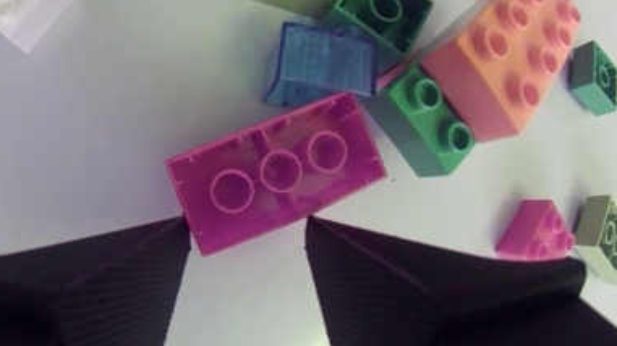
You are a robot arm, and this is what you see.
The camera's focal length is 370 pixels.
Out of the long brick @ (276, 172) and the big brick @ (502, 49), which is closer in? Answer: big brick
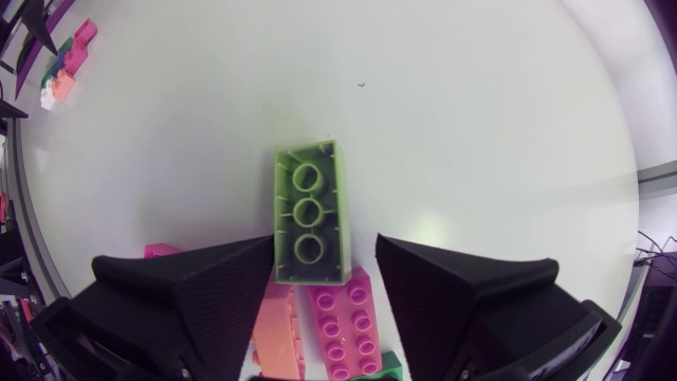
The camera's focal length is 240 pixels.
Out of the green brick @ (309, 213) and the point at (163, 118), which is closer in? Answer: green brick @ (309, 213)
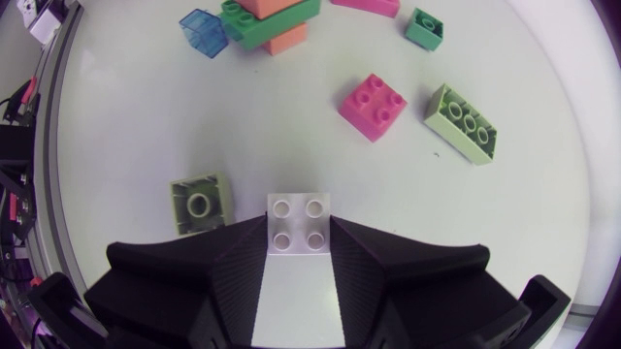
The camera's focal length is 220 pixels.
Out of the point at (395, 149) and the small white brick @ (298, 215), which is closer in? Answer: small white brick @ (298, 215)
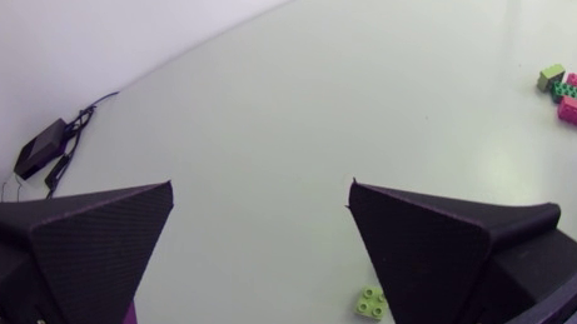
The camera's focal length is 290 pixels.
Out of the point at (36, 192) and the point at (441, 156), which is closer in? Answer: point at (441, 156)
